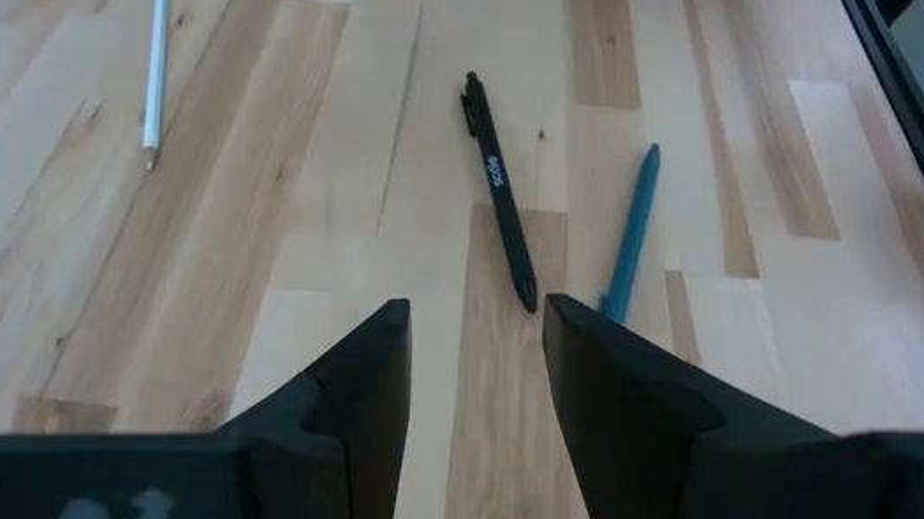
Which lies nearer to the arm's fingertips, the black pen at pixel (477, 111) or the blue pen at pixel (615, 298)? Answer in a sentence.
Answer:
Of the black pen at pixel (477, 111) and the blue pen at pixel (615, 298), the one closer to the gripper's fingertips is the blue pen.
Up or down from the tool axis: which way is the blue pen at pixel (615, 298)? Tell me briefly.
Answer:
Go down.
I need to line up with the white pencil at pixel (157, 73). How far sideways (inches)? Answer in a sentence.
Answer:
To line the gripper up with the white pencil at pixel (157, 73), it needs to move 6.5 in left.
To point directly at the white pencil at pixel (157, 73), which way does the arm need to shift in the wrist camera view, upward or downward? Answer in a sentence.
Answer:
In the camera picture, the vertical way to aim at the white pencil at pixel (157, 73) is up.
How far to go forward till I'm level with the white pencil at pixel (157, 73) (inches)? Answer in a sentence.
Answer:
Moving straight along its axis, the tool tip reaches the level of the white pencil at pixel (157, 73) after 9.6 in.
